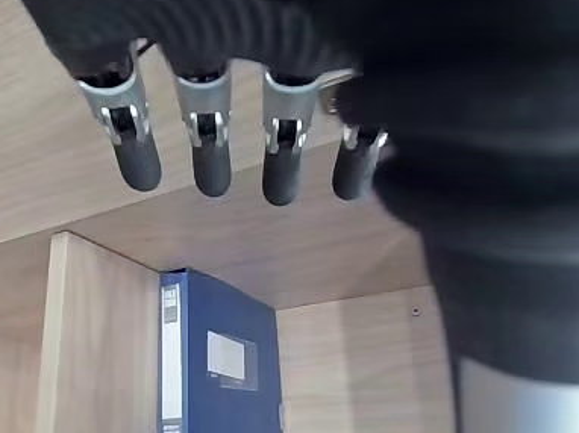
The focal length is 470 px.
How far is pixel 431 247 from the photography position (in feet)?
0.226

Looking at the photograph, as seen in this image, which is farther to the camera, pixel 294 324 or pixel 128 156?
pixel 294 324

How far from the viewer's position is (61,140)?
228mm

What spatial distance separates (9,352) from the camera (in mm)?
564

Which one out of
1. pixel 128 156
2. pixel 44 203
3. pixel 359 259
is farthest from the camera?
pixel 359 259

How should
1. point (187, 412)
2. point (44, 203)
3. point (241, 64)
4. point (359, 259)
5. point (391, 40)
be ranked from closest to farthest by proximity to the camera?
point (391, 40) < point (241, 64) < point (44, 203) < point (187, 412) < point (359, 259)

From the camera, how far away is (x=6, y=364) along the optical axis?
0.555m

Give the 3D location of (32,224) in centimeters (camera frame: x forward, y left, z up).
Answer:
(29.2, 16.5, -0.4)

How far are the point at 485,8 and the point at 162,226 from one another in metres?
0.282

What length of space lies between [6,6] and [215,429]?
1.066 ft

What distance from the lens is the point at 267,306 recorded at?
54.3cm

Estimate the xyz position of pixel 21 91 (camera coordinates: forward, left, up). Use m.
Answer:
(0.201, 0.114, 0.053)

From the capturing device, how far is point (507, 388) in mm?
69

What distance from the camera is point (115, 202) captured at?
0.915ft

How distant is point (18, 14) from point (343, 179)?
12.8cm

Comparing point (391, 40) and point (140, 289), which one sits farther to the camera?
point (140, 289)

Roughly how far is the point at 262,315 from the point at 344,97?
1.545ft

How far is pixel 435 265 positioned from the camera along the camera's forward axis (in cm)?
7.0

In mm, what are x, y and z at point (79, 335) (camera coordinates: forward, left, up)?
(278, 132, -74)

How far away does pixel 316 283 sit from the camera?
0.472 meters

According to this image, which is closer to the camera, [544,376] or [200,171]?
[544,376]

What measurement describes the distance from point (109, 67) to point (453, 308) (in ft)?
0.278

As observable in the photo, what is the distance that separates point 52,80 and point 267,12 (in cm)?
15.6
